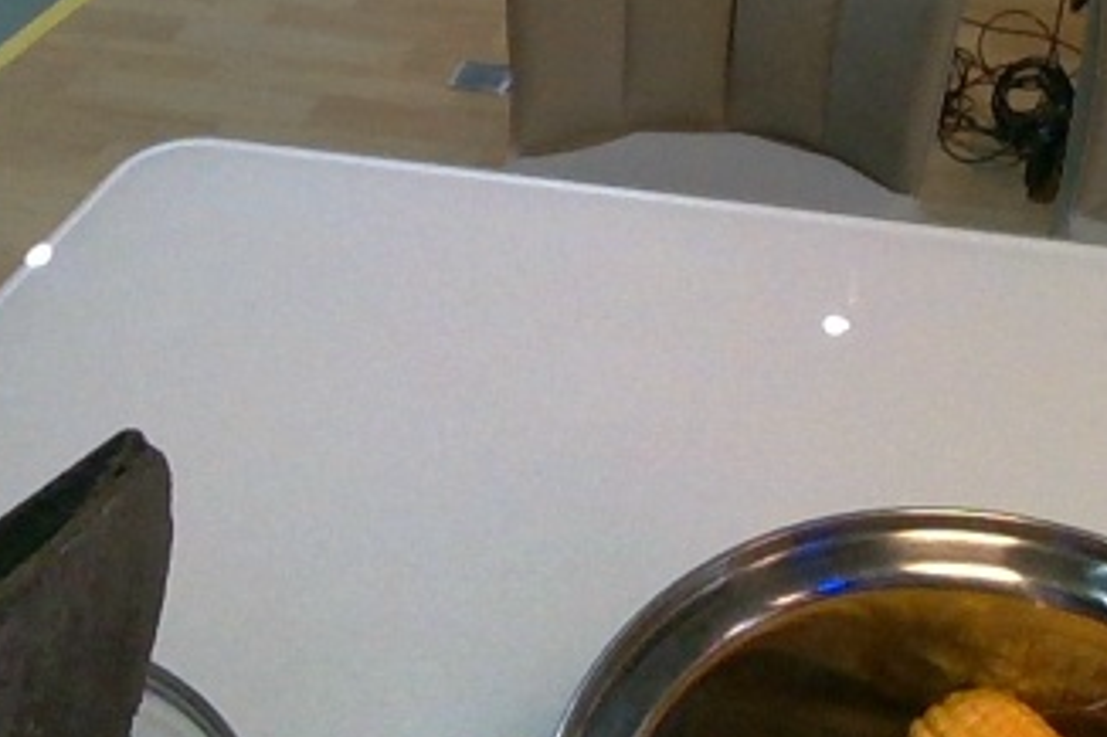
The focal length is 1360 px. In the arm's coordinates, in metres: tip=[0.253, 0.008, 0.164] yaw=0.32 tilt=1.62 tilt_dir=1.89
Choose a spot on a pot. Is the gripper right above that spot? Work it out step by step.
Pot: at (619, 735)
Where the gripper would land: below the image
Gap right in the image ≈ 0.004 m
Gap up in the image ≈ 0.166 m
Image right, in the arm's axes = (cos(yaw), sin(yaw)) = (cos(0.32), sin(0.32)) = (0.949, 0.315)
Image up, in the arm's axes = (-sin(yaw), cos(yaw)) = (-0.315, 0.949)
Move = gap right · image right + gap up · image up = 0.004 · (0.949, 0.315) + 0.166 · (-0.315, 0.949) = (-0.048, 0.159) m
Goal = tip + move = (0.253, 0.008) + (-0.048, 0.159) = (0.205, 0.167) m
Length of the move = √((-0.048)² + 0.159²) = 0.166 m
Lined up (within 0.02 m)? 0.166 ≥ 0.02, so no
